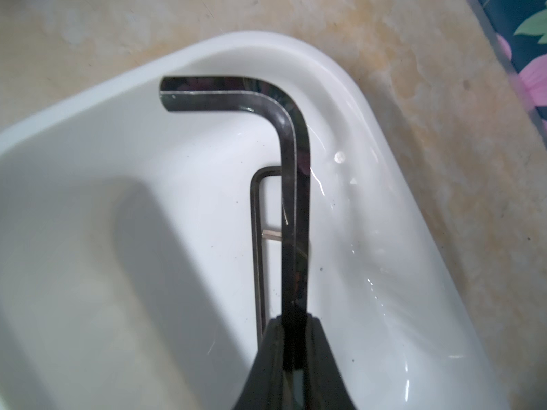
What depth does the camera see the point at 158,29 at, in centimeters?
The camera is 14.1 cm from the point at 158,29.
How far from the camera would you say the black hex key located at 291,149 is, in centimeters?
Its depth is about 7.8 cm.
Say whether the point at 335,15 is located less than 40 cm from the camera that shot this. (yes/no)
Yes
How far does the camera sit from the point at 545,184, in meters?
About 0.185 m from the camera.
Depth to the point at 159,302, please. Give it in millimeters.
Approximately 142 mm.
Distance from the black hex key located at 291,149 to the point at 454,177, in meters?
Around 0.163 m.
